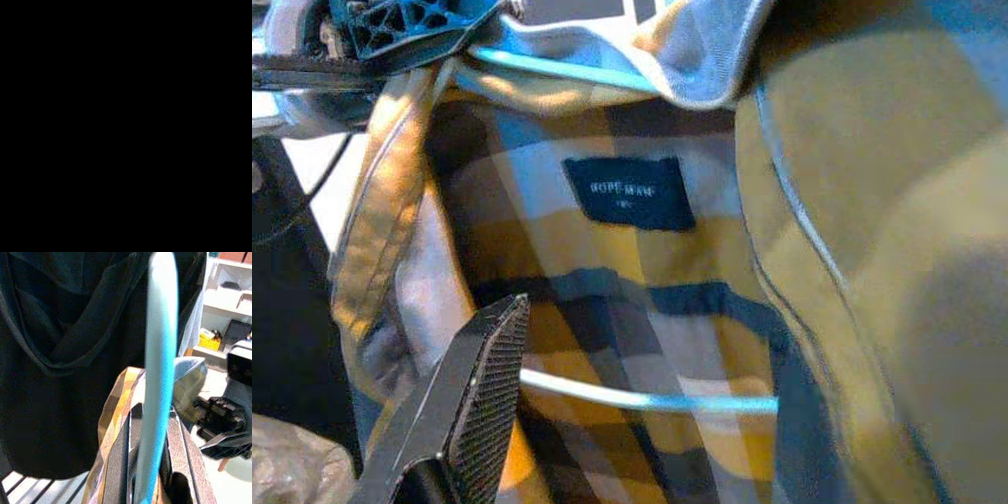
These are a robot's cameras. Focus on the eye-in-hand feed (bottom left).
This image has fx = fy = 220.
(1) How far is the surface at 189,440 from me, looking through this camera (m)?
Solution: 0.075 m.
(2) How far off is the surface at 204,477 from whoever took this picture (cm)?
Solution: 6.4 cm.
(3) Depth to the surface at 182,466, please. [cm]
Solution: 6.6 cm.
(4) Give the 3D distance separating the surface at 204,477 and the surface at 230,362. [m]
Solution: 0.229 m.
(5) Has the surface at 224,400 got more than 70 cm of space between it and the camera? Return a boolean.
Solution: False
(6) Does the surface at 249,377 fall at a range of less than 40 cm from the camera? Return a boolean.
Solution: True
